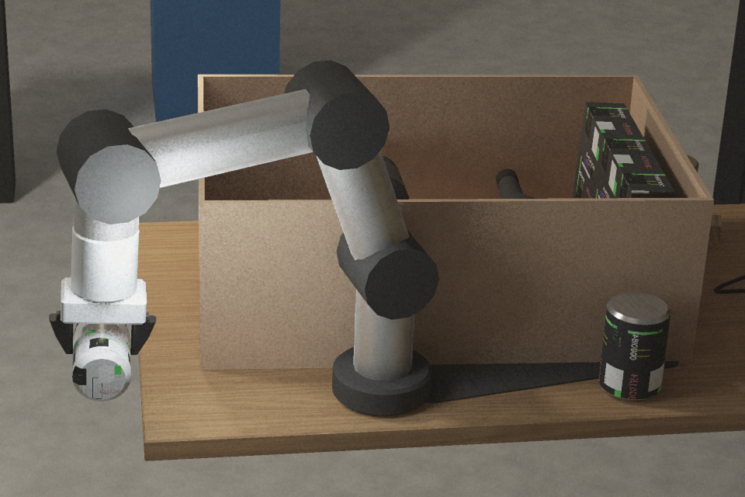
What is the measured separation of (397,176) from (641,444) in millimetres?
1290

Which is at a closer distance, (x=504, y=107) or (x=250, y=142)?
(x=250, y=142)

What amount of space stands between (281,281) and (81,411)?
4.437 ft

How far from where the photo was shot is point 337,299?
6.771 ft

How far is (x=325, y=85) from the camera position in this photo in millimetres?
1838

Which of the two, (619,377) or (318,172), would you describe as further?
(318,172)

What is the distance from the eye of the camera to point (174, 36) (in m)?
4.433

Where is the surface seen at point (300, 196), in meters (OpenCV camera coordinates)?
(-0.100, -0.073, 2.433)

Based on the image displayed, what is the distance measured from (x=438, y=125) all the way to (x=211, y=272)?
504 mm

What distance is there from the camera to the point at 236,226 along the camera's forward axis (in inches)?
79.08

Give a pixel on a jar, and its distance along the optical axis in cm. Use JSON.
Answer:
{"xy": [101, 360], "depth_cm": 184.6}

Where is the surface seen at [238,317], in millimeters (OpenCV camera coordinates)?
(-158, 81, 2063)

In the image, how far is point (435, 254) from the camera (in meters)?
2.048

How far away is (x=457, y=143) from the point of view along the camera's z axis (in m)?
2.419

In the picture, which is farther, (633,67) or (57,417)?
(633,67)

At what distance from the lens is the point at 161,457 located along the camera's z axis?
1.961 meters

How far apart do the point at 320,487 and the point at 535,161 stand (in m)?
0.913

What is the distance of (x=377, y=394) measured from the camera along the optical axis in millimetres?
1991
